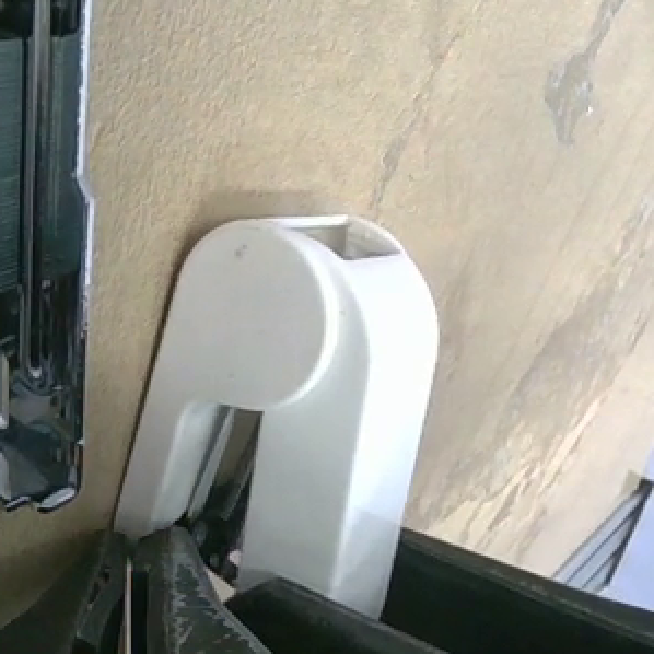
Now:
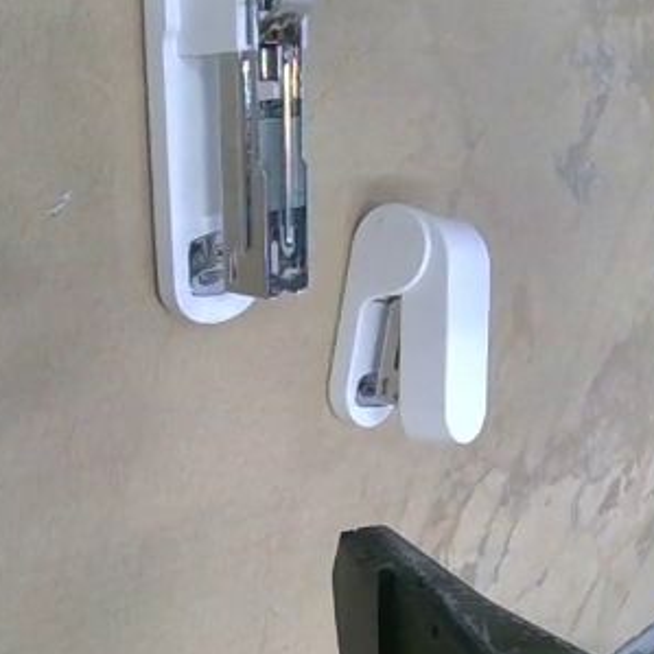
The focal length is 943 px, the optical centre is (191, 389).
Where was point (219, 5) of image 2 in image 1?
out of view
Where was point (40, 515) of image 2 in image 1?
out of view
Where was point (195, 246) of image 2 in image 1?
out of view
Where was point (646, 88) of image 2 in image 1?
out of view
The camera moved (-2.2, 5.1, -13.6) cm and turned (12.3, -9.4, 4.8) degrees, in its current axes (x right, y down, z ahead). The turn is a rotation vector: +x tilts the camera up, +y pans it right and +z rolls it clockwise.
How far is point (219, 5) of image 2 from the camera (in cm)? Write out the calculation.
Match in image 1: out of view, so can't triangulate
Depth by eye ≈ 19.5 cm
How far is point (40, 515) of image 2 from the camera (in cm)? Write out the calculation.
Match in image 1: out of view, so can't triangulate
Depth by eye ≈ 21.9 cm
